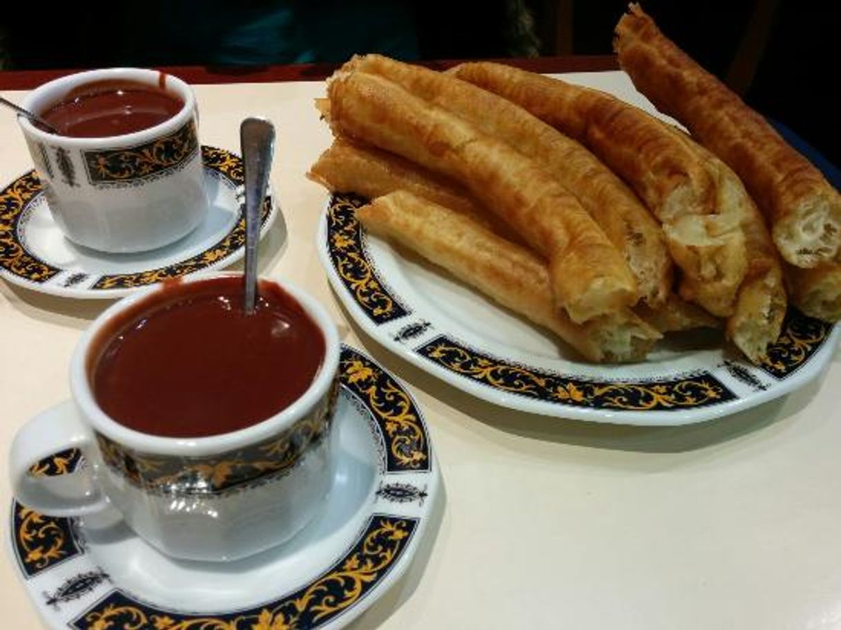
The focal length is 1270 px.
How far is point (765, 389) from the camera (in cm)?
46.9
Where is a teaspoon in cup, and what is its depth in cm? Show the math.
Location: (255, 192)
Edge pixels: (250, 313), (258, 118)
Apparent span = √((258 − 250)² + (313 − 118)²) = 195 px
Real span ≈ 7.4 cm
Depth = focal length × real span / apparent span = 1270 × 7.4 / 195 = 48.2 cm
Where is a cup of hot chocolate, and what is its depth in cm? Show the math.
Location: (196, 417)
Edge pixels: (14, 490), (337, 362)
Apparent span = √((337 − 14)² + (490 − 362)²) = 347 px
Real span ≈ 10.7 cm
Depth = focal length × real span / apparent span = 1270 × 10.7 / 347 = 39.2 cm
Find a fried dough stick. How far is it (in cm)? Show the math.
Location: (555, 161)
Edge pixels: (366, 54), (671, 262)
Apparent span = √((671 − 366)² + (262 − 54)²) = 369 px
Real span ≈ 15.7 cm
Depth = focal length × real span / apparent span = 1270 × 15.7 / 369 = 54.0 cm
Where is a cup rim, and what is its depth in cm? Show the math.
Location: (206, 441)
Edge pixels: (75, 401), (337, 367)
Apparent span = √((337 − 75)² + (401 − 367)²) = 264 px
Real span ≈ 7.8 cm
Depth = focal length × real span / apparent span = 1270 × 7.8 / 264 = 37.5 cm
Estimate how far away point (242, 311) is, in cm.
41.4
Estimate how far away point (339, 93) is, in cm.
57.8
